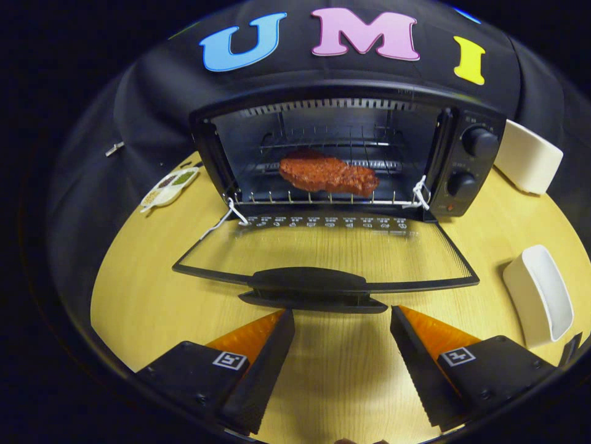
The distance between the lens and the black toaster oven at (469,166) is 0.153 metres.
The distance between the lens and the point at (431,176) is 0.182 metres.
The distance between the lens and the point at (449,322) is 0.133 metres.
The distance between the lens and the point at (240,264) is 0.248 metres.
